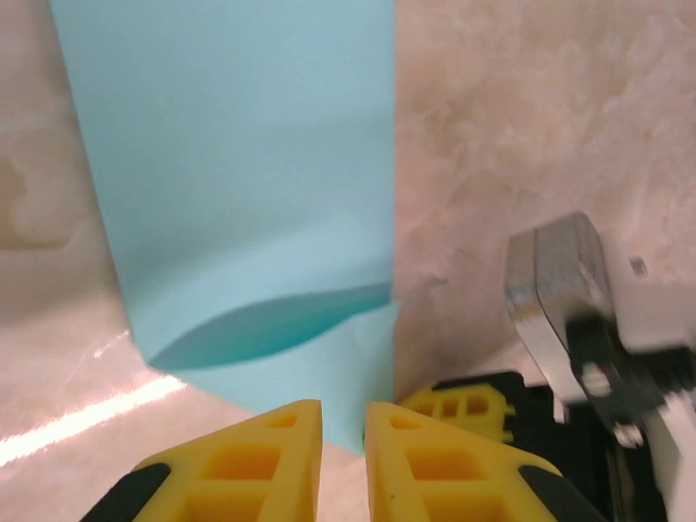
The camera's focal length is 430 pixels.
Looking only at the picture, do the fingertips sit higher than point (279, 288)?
no

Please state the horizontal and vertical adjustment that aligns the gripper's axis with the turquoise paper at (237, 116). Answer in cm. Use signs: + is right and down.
-3.2, -5.6

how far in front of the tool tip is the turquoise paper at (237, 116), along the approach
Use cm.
6.3

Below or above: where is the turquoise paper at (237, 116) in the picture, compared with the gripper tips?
above

